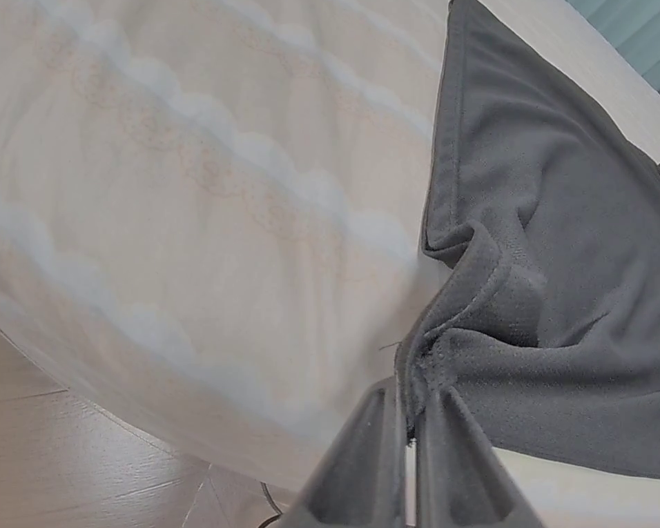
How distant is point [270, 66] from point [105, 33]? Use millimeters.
76 millimeters.

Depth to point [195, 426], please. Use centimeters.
13.4 centimeters.

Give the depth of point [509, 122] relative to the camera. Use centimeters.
20.4 centimeters.

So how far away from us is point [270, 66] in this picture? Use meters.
0.154 meters.

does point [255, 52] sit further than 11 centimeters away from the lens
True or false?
True.

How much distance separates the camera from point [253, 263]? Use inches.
4.8 inches.

